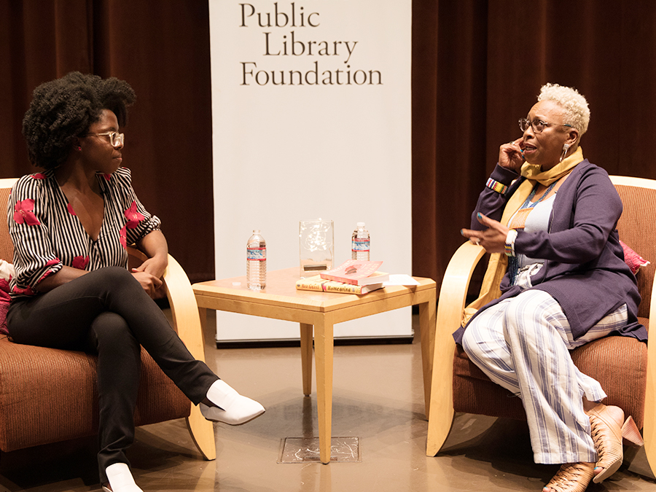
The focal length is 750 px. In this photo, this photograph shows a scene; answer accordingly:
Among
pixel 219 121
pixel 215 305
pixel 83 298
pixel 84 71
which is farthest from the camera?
pixel 84 71

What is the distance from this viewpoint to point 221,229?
3.74m

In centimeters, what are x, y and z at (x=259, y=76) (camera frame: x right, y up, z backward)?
(-33, 83, -368)

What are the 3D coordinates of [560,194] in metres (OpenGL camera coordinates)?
(0.76, 0.17, -2.46)

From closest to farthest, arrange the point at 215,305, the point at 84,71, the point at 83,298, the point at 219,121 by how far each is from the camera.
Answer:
the point at 83,298 < the point at 215,305 < the point at 219,121 < the point at 84,71

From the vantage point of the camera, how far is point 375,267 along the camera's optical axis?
8.53 feet

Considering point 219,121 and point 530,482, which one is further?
point 219,121

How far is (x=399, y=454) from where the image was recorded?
249 cm

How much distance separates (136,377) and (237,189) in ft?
5.64

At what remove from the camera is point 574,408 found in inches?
82.9

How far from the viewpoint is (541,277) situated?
2.42m

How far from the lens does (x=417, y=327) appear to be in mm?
4319

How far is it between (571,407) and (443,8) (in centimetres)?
313

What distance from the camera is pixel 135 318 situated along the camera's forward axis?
214cm

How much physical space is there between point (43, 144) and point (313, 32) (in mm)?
1740

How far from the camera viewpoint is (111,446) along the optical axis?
206cm

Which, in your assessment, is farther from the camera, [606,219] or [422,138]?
[422,138]

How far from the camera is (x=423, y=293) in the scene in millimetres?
2717

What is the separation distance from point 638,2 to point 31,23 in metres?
3.50

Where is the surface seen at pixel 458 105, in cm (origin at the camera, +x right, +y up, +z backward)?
(80, 87, -465)

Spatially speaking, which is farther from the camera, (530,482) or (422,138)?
(422,138)

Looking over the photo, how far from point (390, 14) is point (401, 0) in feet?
0.28

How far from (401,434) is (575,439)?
73 centimetres
